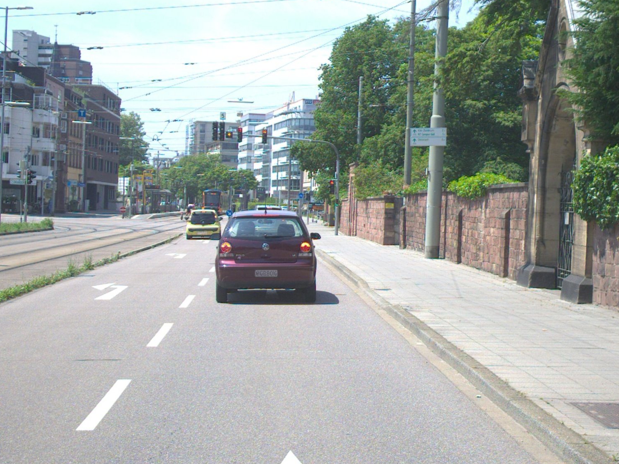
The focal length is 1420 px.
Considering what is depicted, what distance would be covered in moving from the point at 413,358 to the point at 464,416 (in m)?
3.95

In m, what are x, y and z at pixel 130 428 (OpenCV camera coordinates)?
(-1.24, 1.35, 9.85)

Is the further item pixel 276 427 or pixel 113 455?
pixel 276 427

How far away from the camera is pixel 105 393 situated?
11.5 m

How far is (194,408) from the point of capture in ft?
34.9

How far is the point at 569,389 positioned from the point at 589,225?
37.4 feet

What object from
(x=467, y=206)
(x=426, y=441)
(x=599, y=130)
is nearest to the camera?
(x=426, y=441)

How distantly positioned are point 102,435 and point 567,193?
17.4m

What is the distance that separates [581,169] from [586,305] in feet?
16.8

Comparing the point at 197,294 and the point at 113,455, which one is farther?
the point at 197,294

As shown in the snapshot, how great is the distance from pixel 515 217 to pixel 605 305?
327 inches

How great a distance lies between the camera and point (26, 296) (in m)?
23.2

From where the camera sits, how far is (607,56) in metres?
19.7

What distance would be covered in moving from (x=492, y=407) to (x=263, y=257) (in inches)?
440

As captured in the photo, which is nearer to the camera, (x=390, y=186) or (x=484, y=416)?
(x=484, y=416)

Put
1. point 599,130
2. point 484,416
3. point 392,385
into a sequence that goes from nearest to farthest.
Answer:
1. point 484,416
2. point 392,385
3. point 599,130

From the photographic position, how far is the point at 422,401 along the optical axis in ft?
36.3

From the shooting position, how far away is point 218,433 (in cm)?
952

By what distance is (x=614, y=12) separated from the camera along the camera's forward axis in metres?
18.8

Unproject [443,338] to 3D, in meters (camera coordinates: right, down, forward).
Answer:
(1.45, 1.15, 15.41)

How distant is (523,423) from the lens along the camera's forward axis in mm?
10072

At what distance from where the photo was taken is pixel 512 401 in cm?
1079

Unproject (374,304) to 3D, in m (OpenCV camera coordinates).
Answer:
(1.00, 1.11, 21.97)
